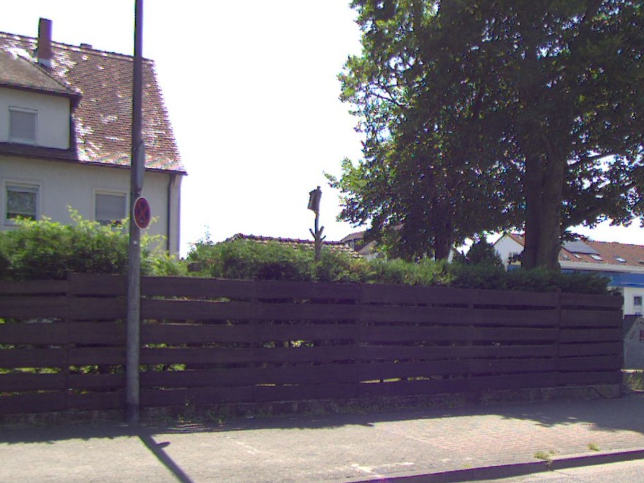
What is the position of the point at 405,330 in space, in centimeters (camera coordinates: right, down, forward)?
(133, 134, 1107)

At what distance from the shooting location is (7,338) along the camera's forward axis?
8.53m

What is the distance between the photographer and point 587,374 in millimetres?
12695

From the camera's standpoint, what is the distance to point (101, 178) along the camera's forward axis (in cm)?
2746

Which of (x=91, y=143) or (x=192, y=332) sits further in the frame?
(x=91, y=143)

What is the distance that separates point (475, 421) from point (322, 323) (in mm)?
2620

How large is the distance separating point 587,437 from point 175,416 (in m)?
5.21

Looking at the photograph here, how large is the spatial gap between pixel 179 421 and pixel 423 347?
160 inches

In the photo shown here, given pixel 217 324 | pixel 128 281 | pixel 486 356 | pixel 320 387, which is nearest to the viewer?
pixel 128 281

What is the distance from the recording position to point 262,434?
8220mm

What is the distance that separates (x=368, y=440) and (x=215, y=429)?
193 cm

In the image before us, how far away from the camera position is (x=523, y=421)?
9.34m

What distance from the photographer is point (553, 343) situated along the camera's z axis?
40.9 feet

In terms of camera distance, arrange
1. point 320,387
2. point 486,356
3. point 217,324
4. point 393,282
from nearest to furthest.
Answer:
point 217,324
point 320,387
point 393,282
point 486,356

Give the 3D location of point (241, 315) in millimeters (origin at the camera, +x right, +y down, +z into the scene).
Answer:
(-1096, 992, 9883)

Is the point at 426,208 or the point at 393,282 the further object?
the point at 426,208

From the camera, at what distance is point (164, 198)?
93.3 ft

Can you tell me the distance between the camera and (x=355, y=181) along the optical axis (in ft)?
73.2

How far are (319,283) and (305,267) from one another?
37 centimetres

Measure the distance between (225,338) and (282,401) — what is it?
3.95 ft

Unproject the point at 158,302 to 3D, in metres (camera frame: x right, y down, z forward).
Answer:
(-2.11, 0.78, 9.39)

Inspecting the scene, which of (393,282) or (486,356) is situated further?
(486,356)

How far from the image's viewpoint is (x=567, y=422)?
30.6 ft
